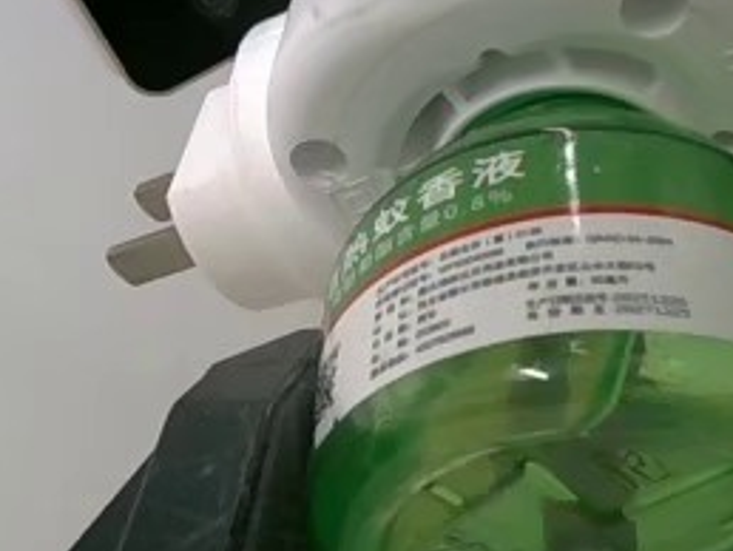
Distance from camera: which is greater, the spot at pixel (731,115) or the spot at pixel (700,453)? spot at pixel (731,115)
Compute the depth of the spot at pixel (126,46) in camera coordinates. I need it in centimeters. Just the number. 18.9
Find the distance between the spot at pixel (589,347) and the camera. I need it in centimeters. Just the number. 7.0
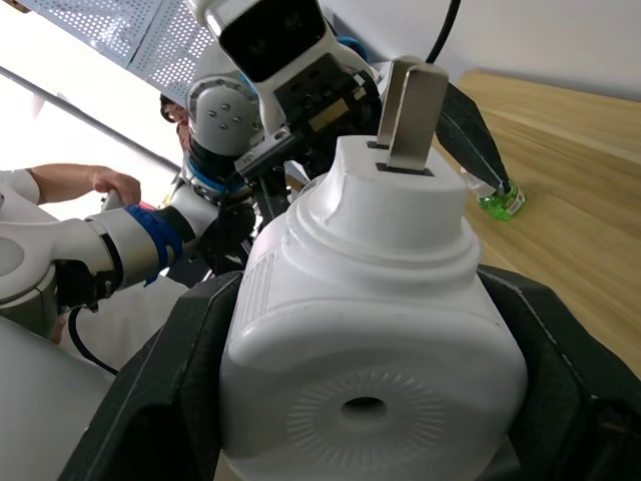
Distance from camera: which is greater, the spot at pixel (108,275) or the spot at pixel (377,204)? spot at pixel (108,275)
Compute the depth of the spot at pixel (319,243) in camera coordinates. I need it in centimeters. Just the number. 6.8
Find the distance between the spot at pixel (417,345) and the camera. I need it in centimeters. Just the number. 6.4
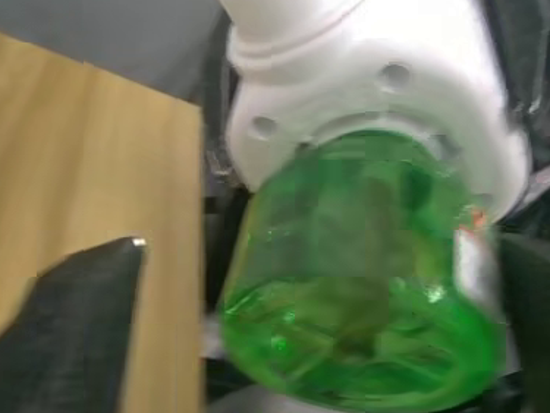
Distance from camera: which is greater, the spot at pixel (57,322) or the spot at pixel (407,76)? spot at pixel (407,76)
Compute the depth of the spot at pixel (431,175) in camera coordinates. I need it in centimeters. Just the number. 9.3
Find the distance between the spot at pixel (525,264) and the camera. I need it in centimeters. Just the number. 8.7
